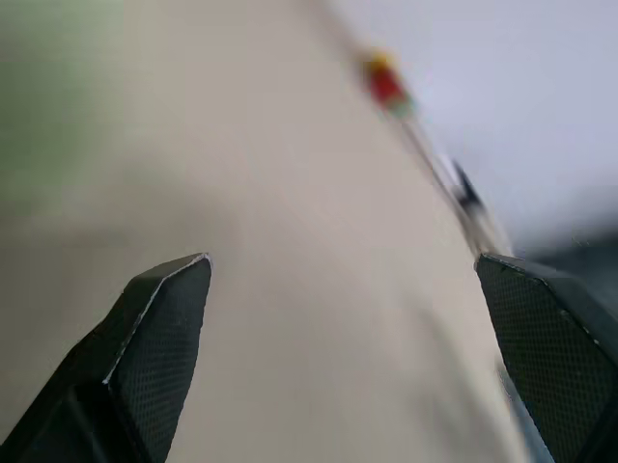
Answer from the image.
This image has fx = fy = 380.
Q1. depth of the point at <152, 411>
A. 1.3 inches
B. 2.6 inches
C. 0.3 inches
D. 0.7 inches
A1. B. 2.6 inches

Q2. depth of the point at <421, 168>
A. 24.8 inches
B. 17.2 inches
C. 51.4 inches
D. 35.7 inches
A2. A. 24.8 inches

Q3. depth of the point at <155, 406>
A. 11.3 inches
B. 2.6 inches
C. 5.4 inches
D. 23.6 inches
A3. B. 2.6 inches

Q4. depth of the point at <603, 317>
A. 0.7 inches
B. 1.7 inches
C. 1.1 inches
D. 2.5 inches
A4. D. 2.5 inches

